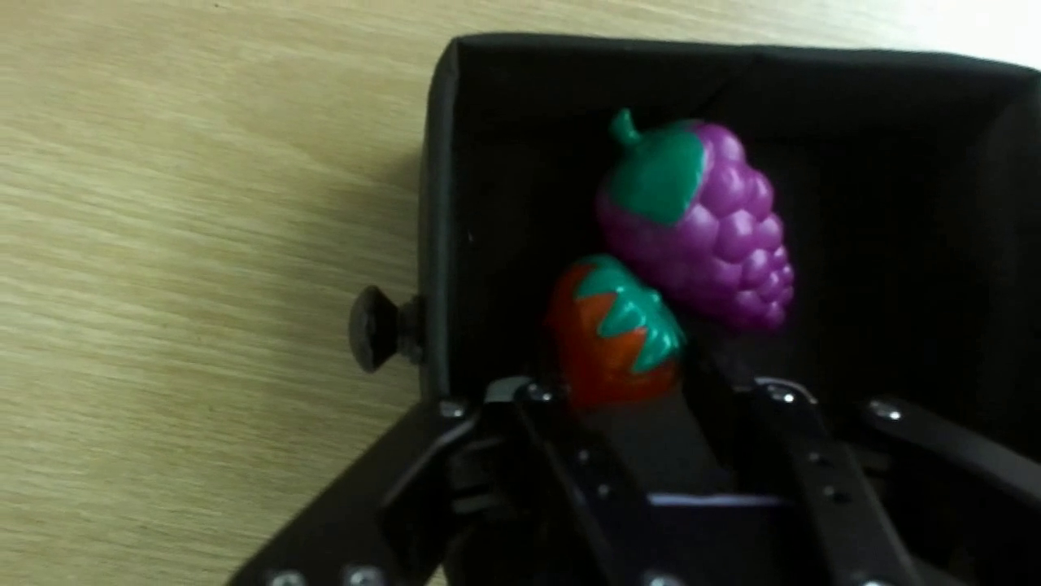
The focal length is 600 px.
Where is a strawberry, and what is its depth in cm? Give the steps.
Position in the image: (601, 345)
Edge pixels: (594, 255), (635, 401)
Apparent size = sqrt((635 - 594)^2 + (401 - 255)^2) = 152 px
Real size ≈ 4.3 cm
Depth = focal length * real size / apparent size = 600 * 4.3 / 152 = 17.0 cm
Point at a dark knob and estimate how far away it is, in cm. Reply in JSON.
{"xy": [373, 329], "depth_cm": 15.8}
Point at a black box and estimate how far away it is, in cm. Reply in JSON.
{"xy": [439, 203], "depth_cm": 13.7}
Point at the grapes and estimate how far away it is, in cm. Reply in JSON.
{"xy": [716, 235], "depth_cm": 16.1}
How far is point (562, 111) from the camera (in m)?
0.18
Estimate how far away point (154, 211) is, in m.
0.19
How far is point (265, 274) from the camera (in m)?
0.19
